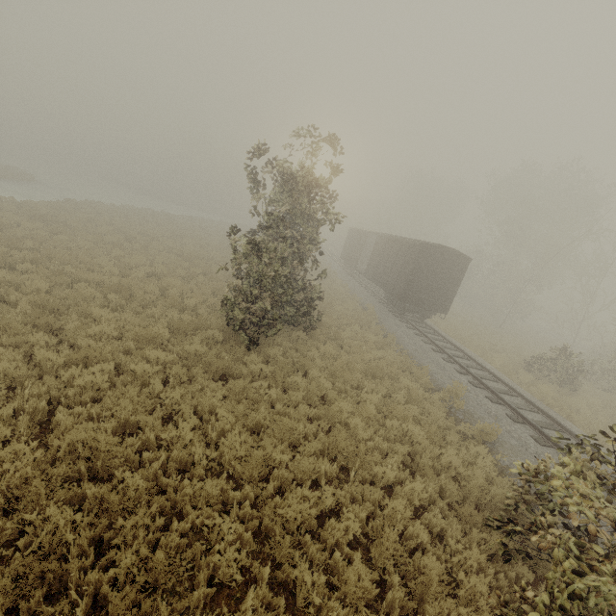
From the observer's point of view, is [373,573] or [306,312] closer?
[373,573]

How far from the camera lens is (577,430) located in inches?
442

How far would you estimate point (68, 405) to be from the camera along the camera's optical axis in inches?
242

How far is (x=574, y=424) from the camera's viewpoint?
488 inches

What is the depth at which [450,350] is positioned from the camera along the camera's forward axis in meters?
15.9

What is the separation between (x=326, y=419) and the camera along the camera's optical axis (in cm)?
806

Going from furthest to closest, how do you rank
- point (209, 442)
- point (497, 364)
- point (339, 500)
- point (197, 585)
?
point (497, 364) > point (209, 442) > point (339, 500) > point (197, 585)

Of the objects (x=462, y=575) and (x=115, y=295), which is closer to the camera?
(x=462, y=575)

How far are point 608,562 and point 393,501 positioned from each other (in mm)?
3020

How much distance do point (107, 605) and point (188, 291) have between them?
11.7 meters

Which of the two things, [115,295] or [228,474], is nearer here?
[228,474]

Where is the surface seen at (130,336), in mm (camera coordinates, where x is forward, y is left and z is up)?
(8367, 4824, -771)

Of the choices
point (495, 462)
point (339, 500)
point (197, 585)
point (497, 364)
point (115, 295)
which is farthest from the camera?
point (497, 364)

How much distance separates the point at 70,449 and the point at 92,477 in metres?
0.58

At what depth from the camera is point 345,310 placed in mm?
18188

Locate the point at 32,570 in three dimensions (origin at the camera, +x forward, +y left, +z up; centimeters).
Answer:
(343, 307, -292)

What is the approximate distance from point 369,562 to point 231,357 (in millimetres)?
6011

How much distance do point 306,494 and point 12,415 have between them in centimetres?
547

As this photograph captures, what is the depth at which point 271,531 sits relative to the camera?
15.9ft

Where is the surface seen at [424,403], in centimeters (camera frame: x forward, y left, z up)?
(1016, -386, -316)
